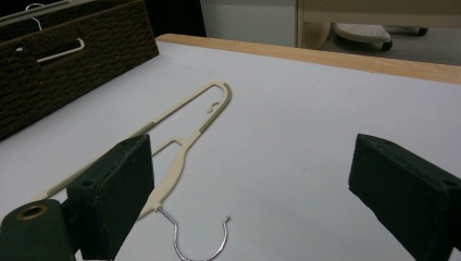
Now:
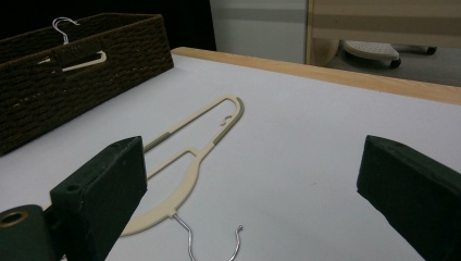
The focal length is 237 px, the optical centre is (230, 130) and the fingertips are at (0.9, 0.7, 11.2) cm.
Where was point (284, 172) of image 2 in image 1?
[273, 159]
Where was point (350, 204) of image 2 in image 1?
[342, 190]
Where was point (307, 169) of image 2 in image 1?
[297, 154]
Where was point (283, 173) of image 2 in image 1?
[272, 160]
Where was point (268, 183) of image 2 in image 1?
[256, 171]
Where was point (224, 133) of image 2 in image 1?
[211, 120]
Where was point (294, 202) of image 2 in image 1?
[284, 190]
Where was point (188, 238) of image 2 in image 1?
[173, 232]
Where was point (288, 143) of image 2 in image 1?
[278, 128]
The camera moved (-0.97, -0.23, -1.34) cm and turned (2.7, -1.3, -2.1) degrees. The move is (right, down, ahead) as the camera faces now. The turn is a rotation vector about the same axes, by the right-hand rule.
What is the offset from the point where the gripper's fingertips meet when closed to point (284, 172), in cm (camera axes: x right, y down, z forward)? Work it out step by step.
Match in image 1: (273, 159)
Lens distortion: small
Without the rotation = (273, 159) rotated by (-2.7, 1.3, 2.1) degrees = (278, 172)
Shift in x = 278 - 284 = -6 px, too small to triangulate
Depth ≈ 26.8 cm
Right of the camera = (x - centre x) * depth / focal length = (284 - 230) * 26.8 / 237 = 6.1 cm
Down from the camera = (y - centre y) * depth / focal length = (172 - 130) * 26.8 / 237 = 4.7 cm
From the fingertips = (right, down, depth) - fingertips = (6.1, 4.7, 26.8) - (0.9, 0.7, 11.2) = (5.2, 4.0, 15.6) cm
Between the fingers? no
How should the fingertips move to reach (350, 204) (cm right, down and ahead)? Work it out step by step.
Match in image 1: (342, 190)
Lens distortion: small
Without the rotation = (342, 190) rotated by (-2.7, 1.3, 2.1) degrees = (348, 207)
Shift in y = 207 - 204 = 3 px, too small to triangulate
Depth ≈ 22.4 cm
Right of the camera ≈ 11.5 cm
Down from the camera ≈ 7.1 cm
From the fingertips = (right, down, depth) - fingertips = (11.5, 7.1, 22.4) - (0.9, 0.7, 11.2) = (10.6, 6.4, 11.2) cm
Between the fingers? no
